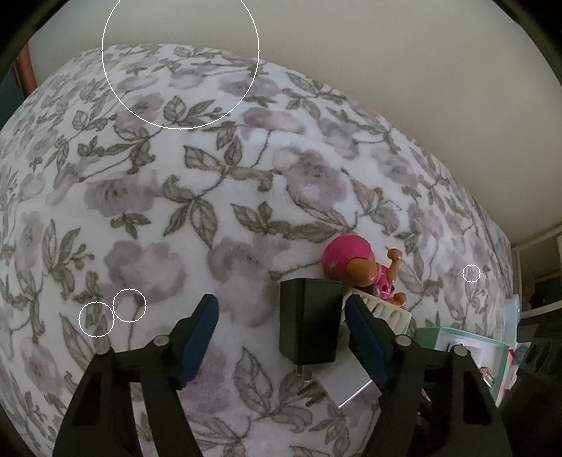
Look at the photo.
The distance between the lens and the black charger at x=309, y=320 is 11 centimetres.
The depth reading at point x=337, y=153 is 21 centimetres.
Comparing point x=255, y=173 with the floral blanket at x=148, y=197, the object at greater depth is point x=255, y=173.
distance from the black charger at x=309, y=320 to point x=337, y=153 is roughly 17 centimetres
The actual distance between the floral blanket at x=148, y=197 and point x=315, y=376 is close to 17 centimetres.
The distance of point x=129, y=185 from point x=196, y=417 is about 18 centimetres.
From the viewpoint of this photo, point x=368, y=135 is 23 centimetres away.
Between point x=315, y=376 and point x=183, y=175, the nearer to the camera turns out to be point x=315, y=376.
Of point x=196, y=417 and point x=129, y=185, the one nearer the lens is point x=196, y=417.
